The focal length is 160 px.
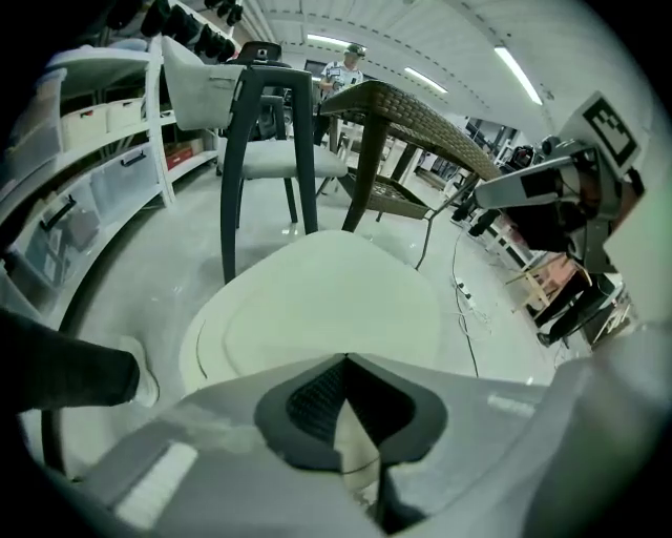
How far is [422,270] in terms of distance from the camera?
3.016 feet

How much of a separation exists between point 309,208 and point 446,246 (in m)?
1.358

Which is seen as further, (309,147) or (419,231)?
(419,231)

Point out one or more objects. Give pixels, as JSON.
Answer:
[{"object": "closed lid", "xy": [327, 306]}]

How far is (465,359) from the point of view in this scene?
552 mm

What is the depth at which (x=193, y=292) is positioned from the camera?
48.2cm

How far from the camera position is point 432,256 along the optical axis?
105.6cm

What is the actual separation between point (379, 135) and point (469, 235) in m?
2.130

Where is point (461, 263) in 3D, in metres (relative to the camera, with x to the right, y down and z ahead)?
(1.016, -0.079, 1.129)

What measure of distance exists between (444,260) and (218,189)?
1857 mm

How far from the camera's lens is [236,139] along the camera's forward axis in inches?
8.24

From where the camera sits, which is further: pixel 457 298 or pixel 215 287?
pixel 457 298

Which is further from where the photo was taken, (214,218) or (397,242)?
(397,242)

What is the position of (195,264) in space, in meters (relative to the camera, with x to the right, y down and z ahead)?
(-0.633, -0.037, 0.559)

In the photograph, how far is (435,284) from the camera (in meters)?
0.860

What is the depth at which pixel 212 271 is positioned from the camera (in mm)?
563

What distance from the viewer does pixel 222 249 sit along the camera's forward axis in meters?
0.385

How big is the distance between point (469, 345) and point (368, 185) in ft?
2.794
